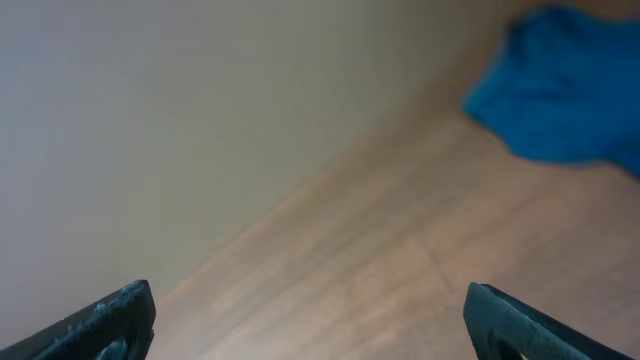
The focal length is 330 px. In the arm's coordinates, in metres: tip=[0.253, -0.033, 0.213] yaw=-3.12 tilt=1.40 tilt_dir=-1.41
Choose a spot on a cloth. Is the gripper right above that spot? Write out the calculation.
Cloth: pixel (554, 99)
Spot straight below the gripper: below the picture
Offset right in the picture ≈ 0.175 m
Offset up in the picture ≈ 0.298 m
Picture right, in the arm's axes = (cos(yaw), sin(yaw)) = (cos(-3.12), sin(-3.12)) = (-1.000, -0.022)
Picture up, in the arm's axes = (-sin(yaw), cos(yaw)) = (0.022, -1.000)
Move = offset right * picture right + offset up * picture up = 0.175 * (-1.000, -0.022) + 0.298 * (0.022, -1.000) = (-0.168, -0.302) m
Goal = tip + move = (0.253, -0.033) + (-0.168, -0.302) = (0.085, -0.335) m
Length of the move = sqrt((-0.168)^2 + (-0.302)^2) = 0.346 m
Lined up (within 0.02 m)? 0.346 >= 0.02, so no
